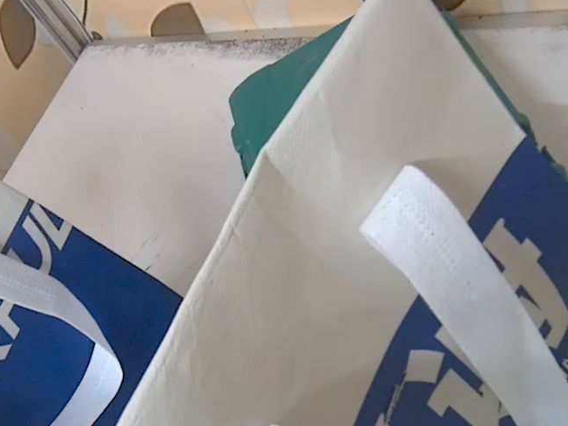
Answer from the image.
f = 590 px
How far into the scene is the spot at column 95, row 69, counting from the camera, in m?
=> Somewhere near 0.768 m.
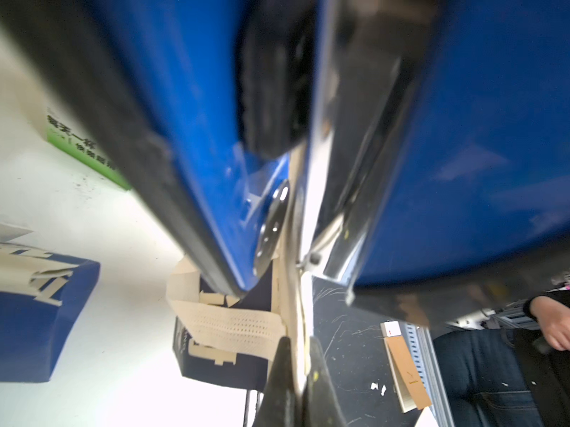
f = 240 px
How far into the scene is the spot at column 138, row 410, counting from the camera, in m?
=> Somewhere near 0.297 m.
